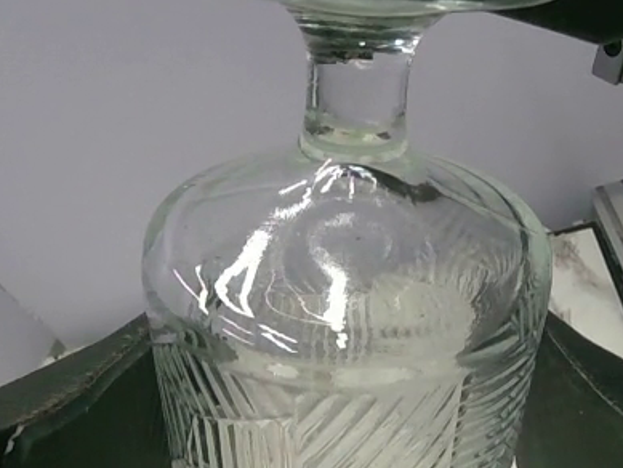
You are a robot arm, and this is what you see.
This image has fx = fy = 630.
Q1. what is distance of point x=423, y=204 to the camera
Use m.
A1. 0.099 meters

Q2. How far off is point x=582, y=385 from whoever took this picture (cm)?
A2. 8.7 centimeters

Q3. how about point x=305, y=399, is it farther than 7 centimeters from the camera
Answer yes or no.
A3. Yes

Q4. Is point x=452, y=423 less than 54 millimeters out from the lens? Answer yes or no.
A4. No

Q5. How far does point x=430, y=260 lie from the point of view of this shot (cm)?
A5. 9.5 centimeters

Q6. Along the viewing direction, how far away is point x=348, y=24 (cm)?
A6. 8.3 centimeters

